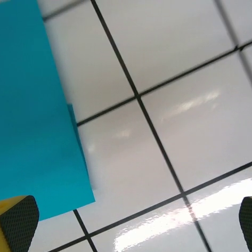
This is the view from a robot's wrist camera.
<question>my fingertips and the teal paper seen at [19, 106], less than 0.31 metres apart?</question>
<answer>Yes</answer>
